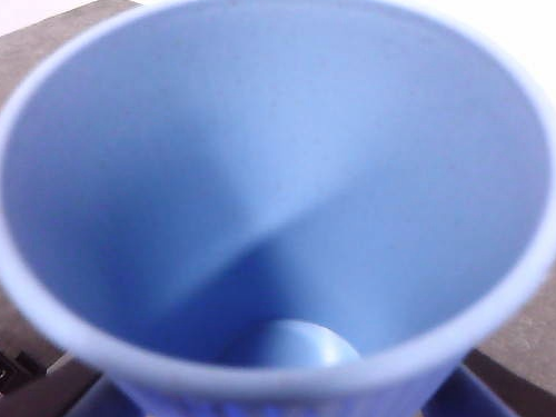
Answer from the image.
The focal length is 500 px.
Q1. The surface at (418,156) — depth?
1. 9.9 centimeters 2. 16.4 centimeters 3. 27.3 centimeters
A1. 1. 9.9 centimeters

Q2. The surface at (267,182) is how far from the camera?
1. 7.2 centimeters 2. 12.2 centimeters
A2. 2. 12.2 centimeters

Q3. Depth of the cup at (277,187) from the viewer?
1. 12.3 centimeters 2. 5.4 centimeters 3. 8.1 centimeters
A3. 1. 12.3 centimeters

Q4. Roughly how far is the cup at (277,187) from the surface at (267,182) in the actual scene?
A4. 0.3 centimeters

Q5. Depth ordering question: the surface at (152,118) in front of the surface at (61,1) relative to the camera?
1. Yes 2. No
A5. 1. Yes

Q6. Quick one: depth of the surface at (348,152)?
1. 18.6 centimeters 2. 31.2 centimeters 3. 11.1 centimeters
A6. 3. 11.1 centimeters

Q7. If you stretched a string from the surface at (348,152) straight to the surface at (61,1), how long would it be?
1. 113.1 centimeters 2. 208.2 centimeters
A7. 1. 113.1 centimeters

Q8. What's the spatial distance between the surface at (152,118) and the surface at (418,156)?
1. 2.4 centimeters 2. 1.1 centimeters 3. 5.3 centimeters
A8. 3. 5.3 centimeters

